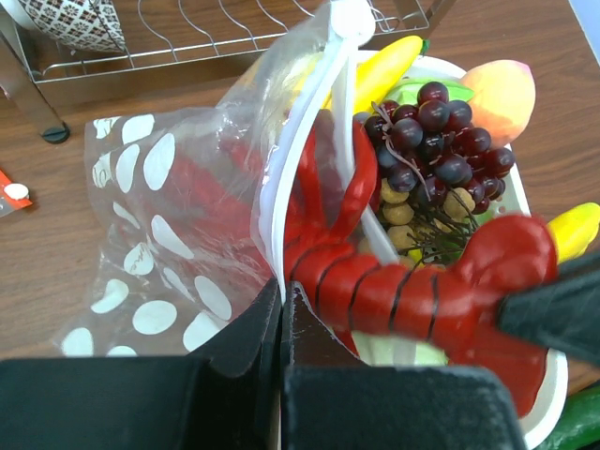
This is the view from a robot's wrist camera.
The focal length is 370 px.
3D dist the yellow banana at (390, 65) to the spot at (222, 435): 291 mm
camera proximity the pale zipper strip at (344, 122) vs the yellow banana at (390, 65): The pale zipper strip
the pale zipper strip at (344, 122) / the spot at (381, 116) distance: 124 mm
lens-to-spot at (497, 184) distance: 284 mm
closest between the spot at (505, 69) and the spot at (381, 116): The spot at (381, 116)
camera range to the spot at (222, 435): 48 mm
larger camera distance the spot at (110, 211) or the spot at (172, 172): The spot at (110, 211)
